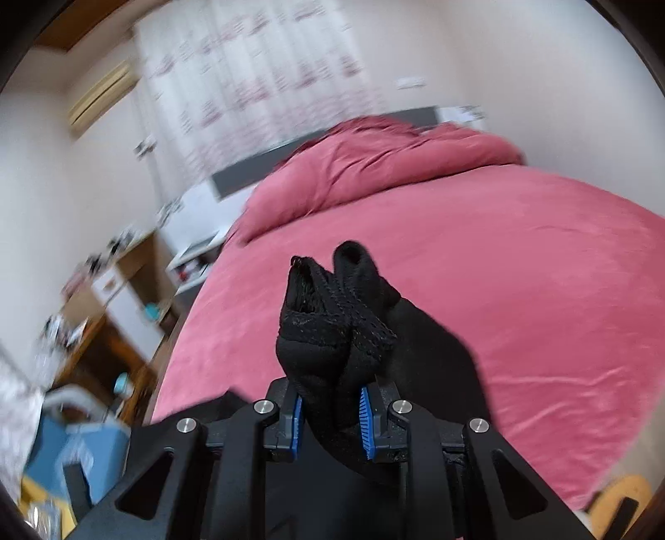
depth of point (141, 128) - 130.0cm
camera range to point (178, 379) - 51.3cm
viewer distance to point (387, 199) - 100.3cm
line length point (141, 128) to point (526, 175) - 261.2cm
